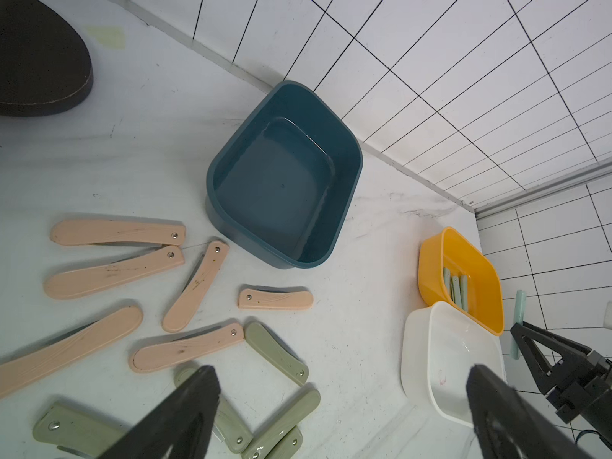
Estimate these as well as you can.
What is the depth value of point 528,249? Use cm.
Point 528,249 sits about 66.3cm away.
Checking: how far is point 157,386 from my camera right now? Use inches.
Roughly 10.1in from the viewpoint.
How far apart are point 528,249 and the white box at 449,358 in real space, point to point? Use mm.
Roughly 435mm in a straight line.
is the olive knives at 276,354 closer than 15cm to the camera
no
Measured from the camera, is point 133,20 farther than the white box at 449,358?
no
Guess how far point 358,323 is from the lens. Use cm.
About 39.4cm from the camera.
